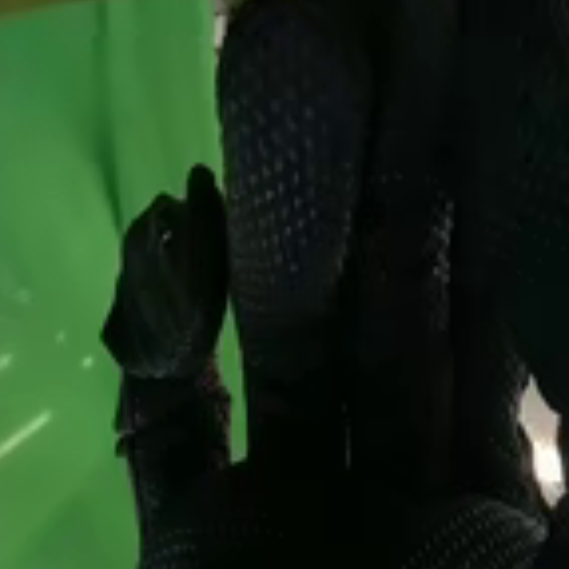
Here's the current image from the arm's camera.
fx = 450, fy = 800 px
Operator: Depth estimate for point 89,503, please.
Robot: 122.7 cm
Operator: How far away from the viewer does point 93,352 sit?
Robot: 121.6 cm
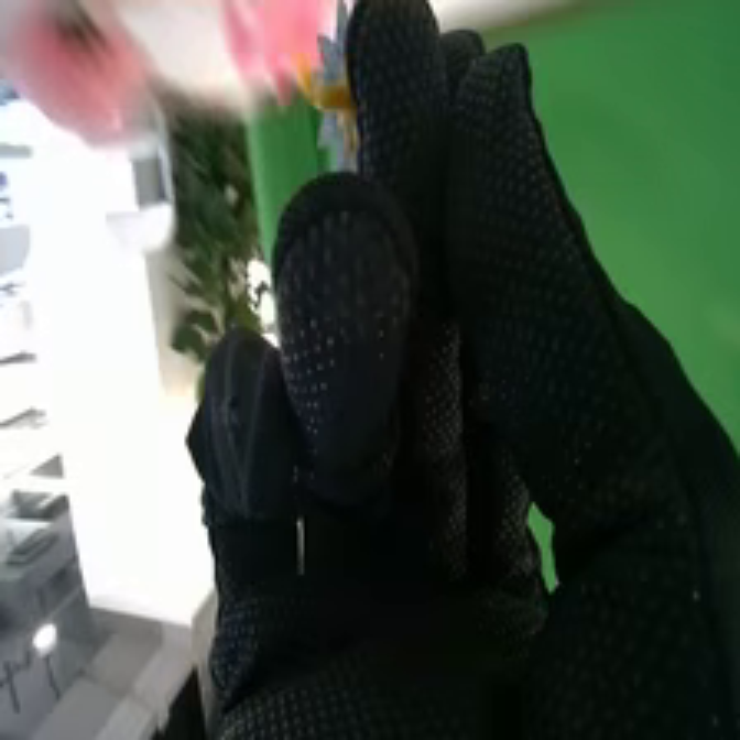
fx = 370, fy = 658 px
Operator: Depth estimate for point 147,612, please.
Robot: 255.1 cm
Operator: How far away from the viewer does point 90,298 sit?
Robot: 227.2 cm
